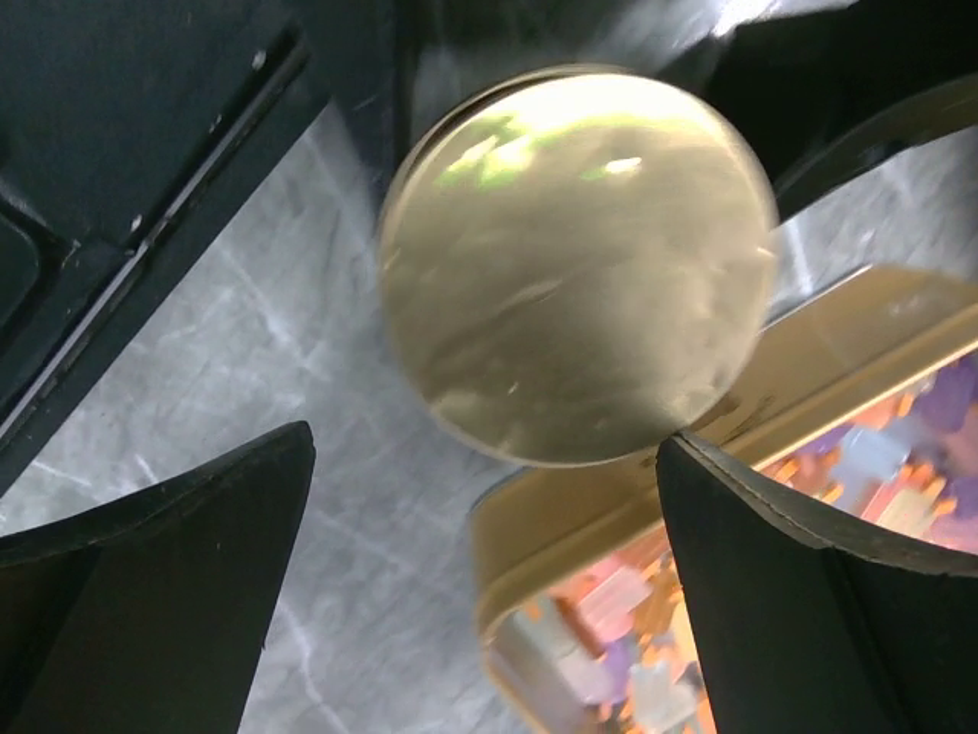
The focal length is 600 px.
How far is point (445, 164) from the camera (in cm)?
10.9
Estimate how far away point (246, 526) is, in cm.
11.3
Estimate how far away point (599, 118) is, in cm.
10.8
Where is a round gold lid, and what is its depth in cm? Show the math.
Pixel: (578, 251)
Edge pixels: (381, 267), (775, 267)
Apparent size = 775 - 381 = 394 px
Real size: about 8.0 cm
Distance from the camera = focal length * real size / apparent size = 600 * 8.0 / 394 = 12.2 cm
